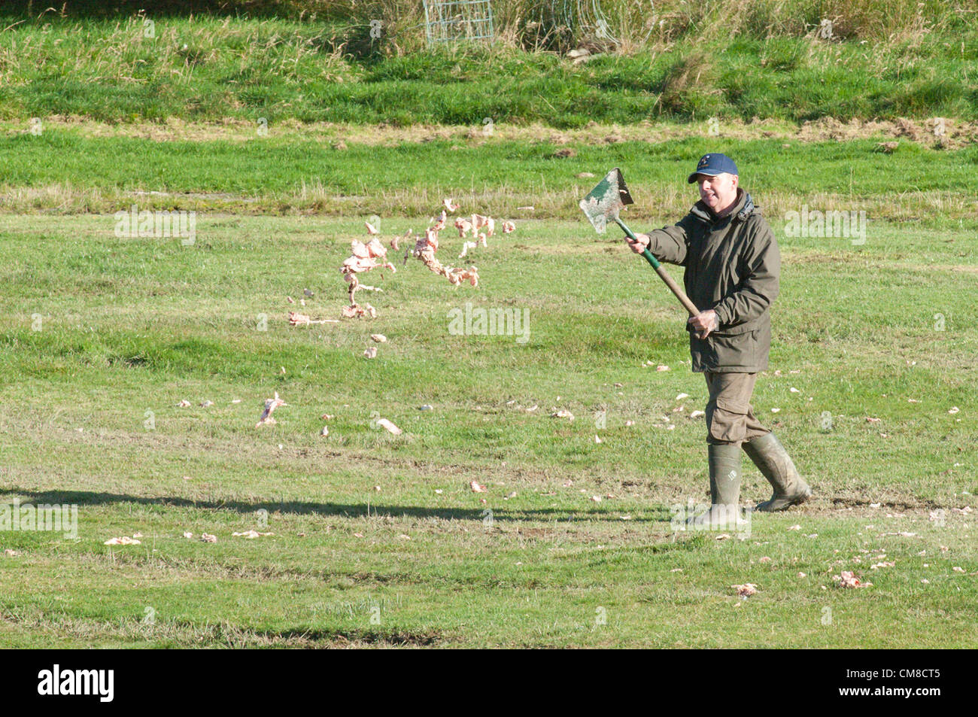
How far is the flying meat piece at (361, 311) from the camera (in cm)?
1417.2
